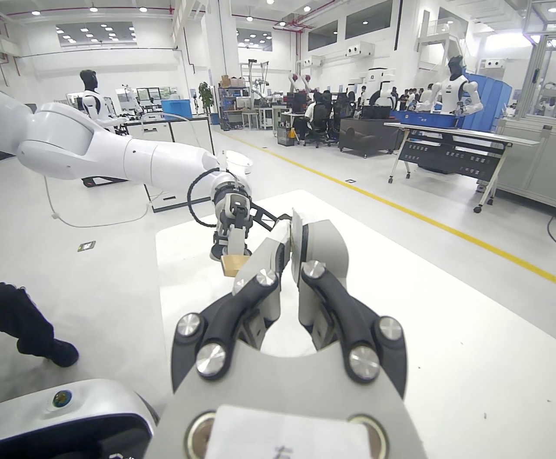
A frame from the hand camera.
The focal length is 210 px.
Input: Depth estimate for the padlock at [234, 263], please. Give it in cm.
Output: Around 25.7 cm
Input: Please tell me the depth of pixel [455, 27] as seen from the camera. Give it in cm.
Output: Around 404.0 cm
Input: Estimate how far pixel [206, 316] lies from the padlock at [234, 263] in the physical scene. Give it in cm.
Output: Around 18.2 cm
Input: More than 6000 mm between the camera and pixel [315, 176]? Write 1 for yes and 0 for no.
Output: 0
